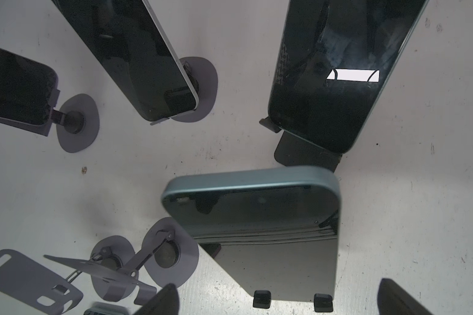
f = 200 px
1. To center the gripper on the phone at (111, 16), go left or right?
left
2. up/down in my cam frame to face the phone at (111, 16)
up
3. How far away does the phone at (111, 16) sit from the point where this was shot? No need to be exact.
174 mm
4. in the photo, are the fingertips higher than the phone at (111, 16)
no
